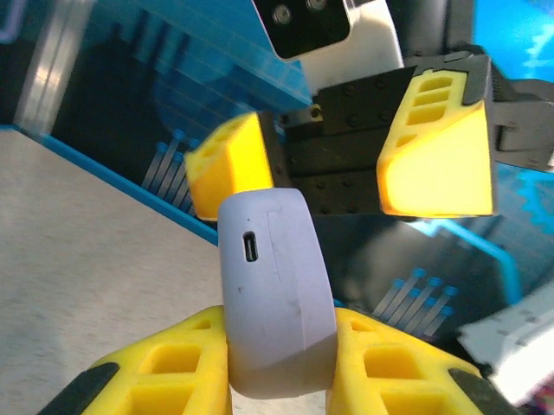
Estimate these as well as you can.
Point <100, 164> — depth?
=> 68.6 centimeters, roughly.
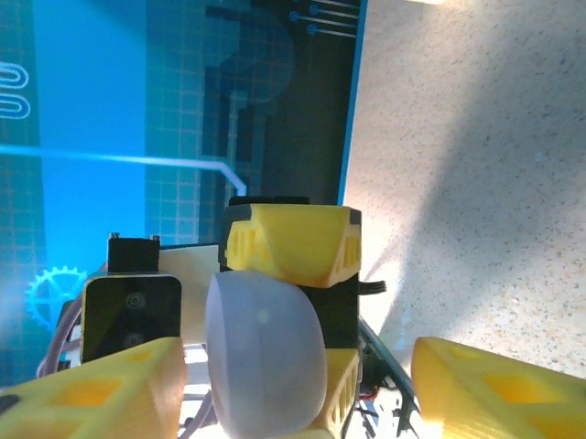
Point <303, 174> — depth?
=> 78.4 centimeters, roughly.
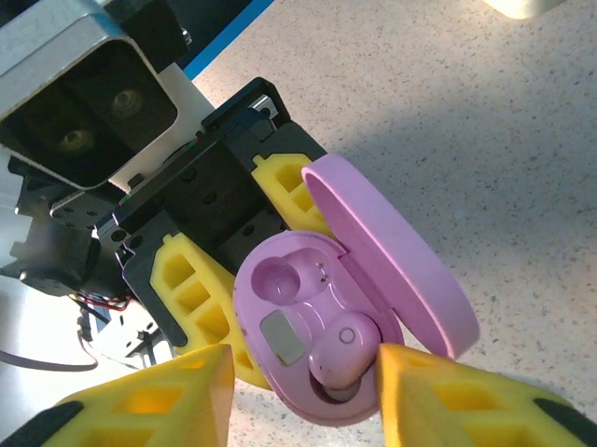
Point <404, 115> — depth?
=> 36.3 centimeters, roughly.
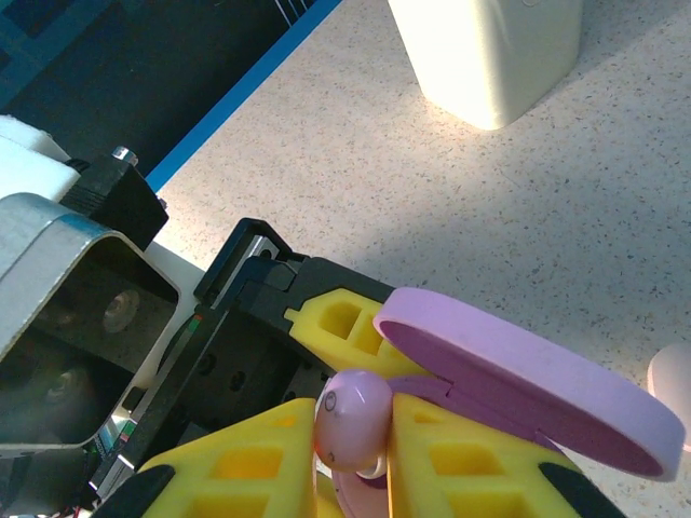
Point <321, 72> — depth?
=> 54.6 centimeters, roughly.
